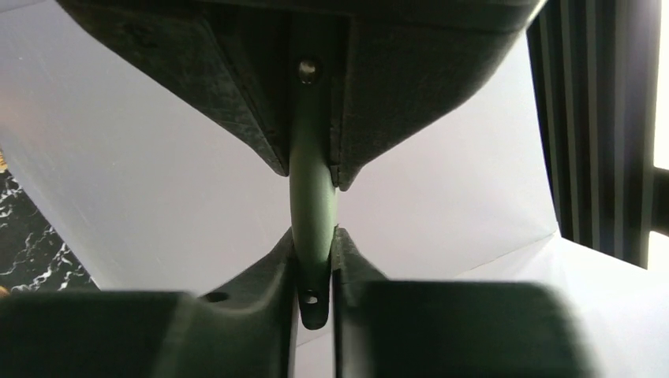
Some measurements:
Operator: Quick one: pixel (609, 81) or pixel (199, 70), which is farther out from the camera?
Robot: Of pixel (199, 70) and pixel (609, 81), the one with the larger depth is pixel (609, 81).
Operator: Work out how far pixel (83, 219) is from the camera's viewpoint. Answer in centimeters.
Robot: Seen from the camera, pixel (83, 219) lies at a depth of 60.5 centimeters.
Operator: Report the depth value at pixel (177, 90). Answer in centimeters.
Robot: The camera sees pixel (177, 90) at a depth of 6.5 centimeters.
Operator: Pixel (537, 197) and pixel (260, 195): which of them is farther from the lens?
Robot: Between pixel (260, 195) and pixel (537, 197), the one that lies farther from the camera is pixel (537, 197).
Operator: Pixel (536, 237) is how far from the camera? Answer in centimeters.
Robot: From the viewpoint of this photo, pixel (536, 237) is 84.4 centimeters away.
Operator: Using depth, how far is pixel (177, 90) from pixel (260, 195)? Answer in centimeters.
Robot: Measured in 3D, the distance from pixel (177, 90) to pixel (260, 195) is 62.2 centimeters.
